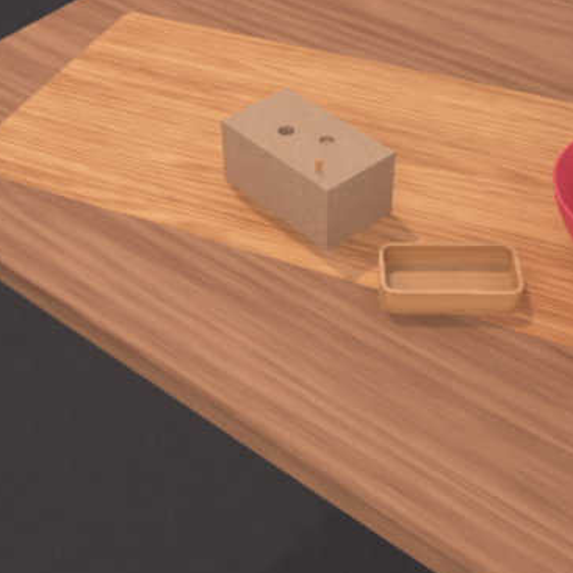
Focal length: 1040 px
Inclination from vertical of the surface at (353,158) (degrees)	90
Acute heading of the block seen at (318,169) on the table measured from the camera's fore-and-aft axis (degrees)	41
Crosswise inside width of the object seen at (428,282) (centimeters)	5.0
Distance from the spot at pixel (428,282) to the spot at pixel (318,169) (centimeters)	12.2
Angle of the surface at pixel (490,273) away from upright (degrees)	90
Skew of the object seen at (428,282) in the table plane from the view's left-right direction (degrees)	2
